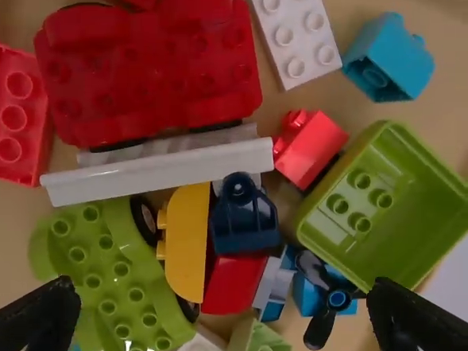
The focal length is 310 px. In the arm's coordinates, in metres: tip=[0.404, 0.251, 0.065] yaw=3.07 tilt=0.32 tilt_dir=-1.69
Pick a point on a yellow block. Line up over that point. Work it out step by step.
Yellow block: at (184, 217)
Going straight down, the gripper lands at: (219, 237)
Error right in the image ≈ -0.017 m
Error up in the image ≈ 0.011 m
Image right, in the arm's axes = (cos(yaw), sin(yaw)) = (cos(3.07), sin(3.07)) = (-0.997, 0.072)
Image up, in the arm's axes = (-sin(yaw), cos(yaw)) = (-0.072, -0.997)
Move = error right × image right + error up × image up = -0.017 × (-0.997, 0.072) + 0.011 × (-0.072, -0.997) = (0.016, -0.012) m
New position = tip + move = (0.404, 0.251) + (0.016, -0.012) = (0.420, 0.239) m
Length of the move = √(0.016² + (-0.012)²) = 0.02000 m
Lined up before the move (within 0.02 m)? 0.02000 ≥ 0.02, so no
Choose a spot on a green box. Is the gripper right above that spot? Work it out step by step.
Green box: at (385, 214)
Going straight down, the gripper lands at: (219, 237)
Error right in the image ≈ 0.087 m
Error up in the image ≈ 0.007 m
Image right, in the arm's axes = (cos(yaw), sin(yaw)) = (cos(3.07), sin(3.07)) = (-0.997, 0.072)
Image up, in the arm's axes = (-sin(yaw), cos(yaw)) = (-0.072, -0.997)
Move = error right × image right + error up × image up = 0.087 × (-0.997, 0.072) + 0.007 × (-0.072, -0.997) = (-0.087, -0.001) m
New position = tip + move = (0.404, 0.251) + (-0.087, -0.001) = (0.317, 0.250) m
Length of the move = √((-0.087)² + (-0.001)²) = 0.087 m
Lined up (within 0.02 m)? 0.087 ≥ 0.02, so no
